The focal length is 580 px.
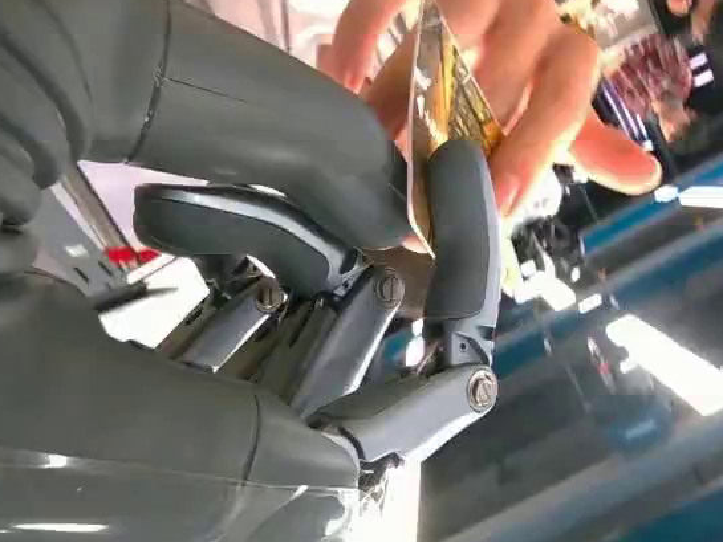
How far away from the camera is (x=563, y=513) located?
7.675 feet

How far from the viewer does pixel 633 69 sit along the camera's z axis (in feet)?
8.85

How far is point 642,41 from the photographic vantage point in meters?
2.60

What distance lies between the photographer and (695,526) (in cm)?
197.8

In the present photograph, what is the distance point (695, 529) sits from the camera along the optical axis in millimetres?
1979

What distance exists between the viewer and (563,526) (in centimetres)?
234.6

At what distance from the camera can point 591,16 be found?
8.152ft
